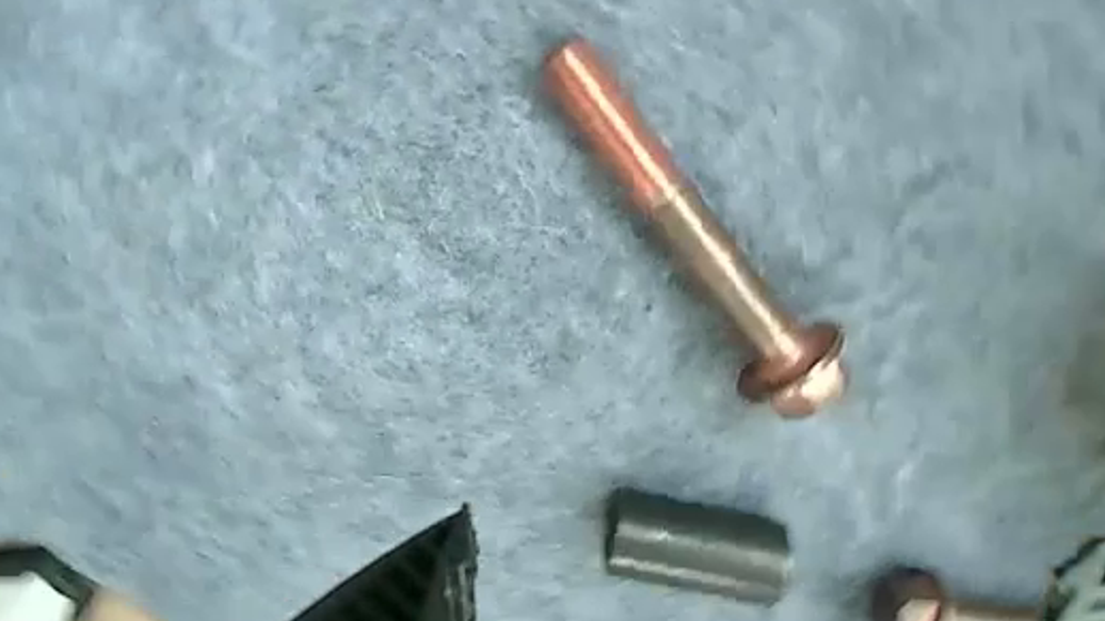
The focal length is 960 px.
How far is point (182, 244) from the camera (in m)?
0.180
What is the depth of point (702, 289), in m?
0.173
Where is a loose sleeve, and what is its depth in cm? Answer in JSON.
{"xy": [698, 543], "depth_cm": 18.5}
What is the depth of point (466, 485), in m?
0.199
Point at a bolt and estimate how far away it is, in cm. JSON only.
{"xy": [946, 619], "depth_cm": 18.9}
